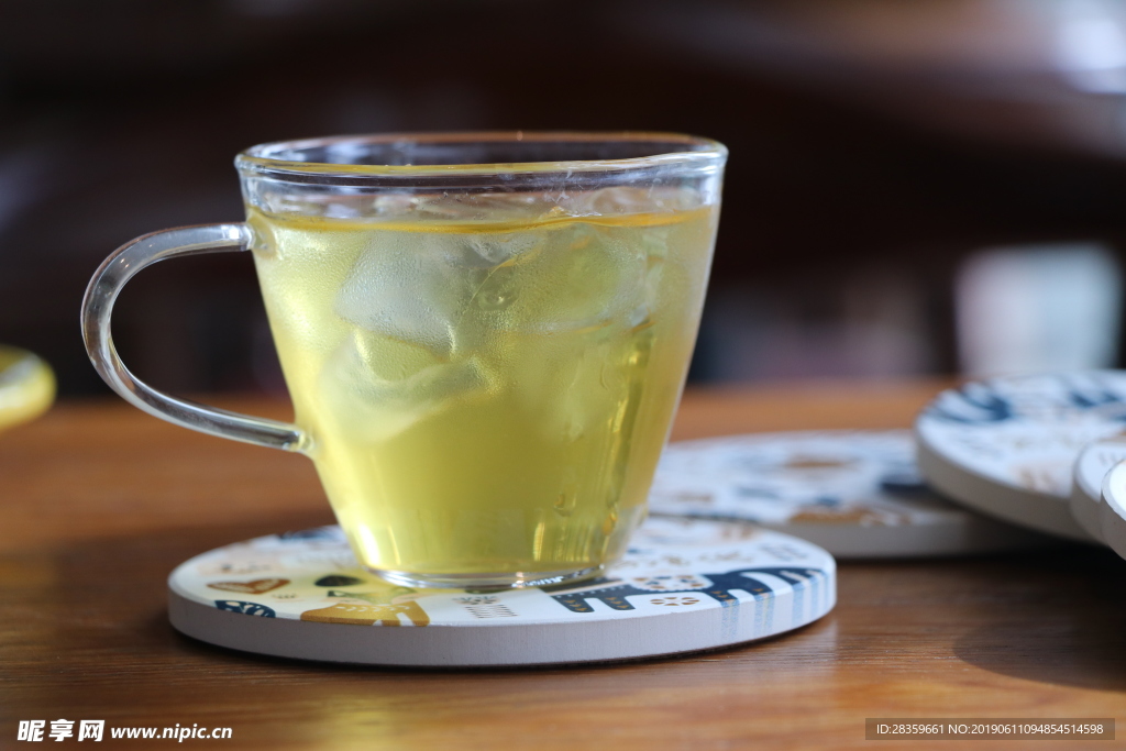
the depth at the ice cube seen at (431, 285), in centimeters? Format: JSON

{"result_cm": 29.2}

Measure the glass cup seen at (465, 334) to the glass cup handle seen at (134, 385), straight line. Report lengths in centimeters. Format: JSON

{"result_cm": 5.6}

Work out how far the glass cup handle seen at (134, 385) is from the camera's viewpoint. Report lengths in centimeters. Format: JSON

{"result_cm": 30.1}

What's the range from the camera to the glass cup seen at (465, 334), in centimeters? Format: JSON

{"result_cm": 29.2}

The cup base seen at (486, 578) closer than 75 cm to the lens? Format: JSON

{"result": true}

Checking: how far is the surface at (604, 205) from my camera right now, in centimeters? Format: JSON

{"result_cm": 29.3}

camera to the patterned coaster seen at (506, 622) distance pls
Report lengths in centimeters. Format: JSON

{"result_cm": 27.7}

